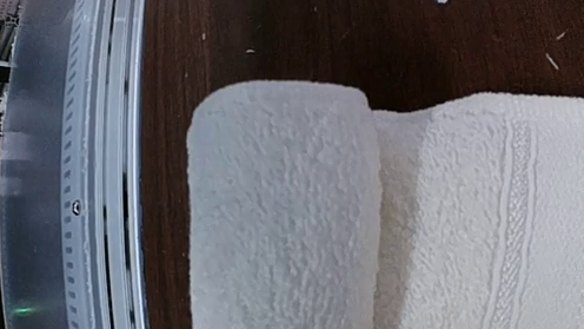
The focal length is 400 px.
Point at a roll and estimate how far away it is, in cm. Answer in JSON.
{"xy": [286, 248], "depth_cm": 7.6}
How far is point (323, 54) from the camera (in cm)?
11.3
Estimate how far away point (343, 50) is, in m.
0.108
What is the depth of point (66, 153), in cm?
26.9
